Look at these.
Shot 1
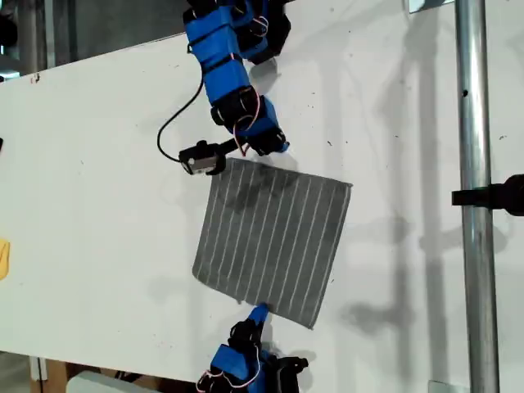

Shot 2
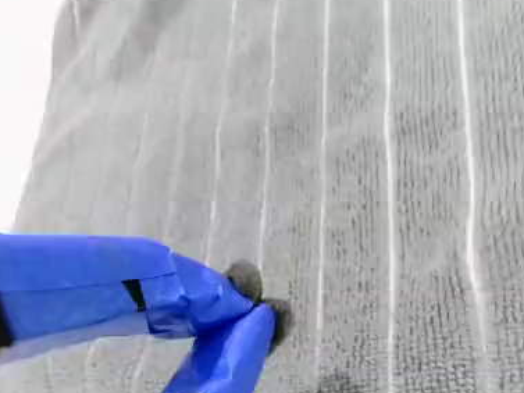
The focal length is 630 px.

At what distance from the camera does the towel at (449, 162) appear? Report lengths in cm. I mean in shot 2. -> Roughly 16.5 centimetres from the viewpoint.
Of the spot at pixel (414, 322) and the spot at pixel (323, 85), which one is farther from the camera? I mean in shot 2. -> The farther one is the spot at pixel (323, 85).
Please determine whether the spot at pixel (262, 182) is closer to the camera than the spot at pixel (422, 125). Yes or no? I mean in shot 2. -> no
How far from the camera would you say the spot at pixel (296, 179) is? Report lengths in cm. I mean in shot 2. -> Close to 20.3 centimetres.
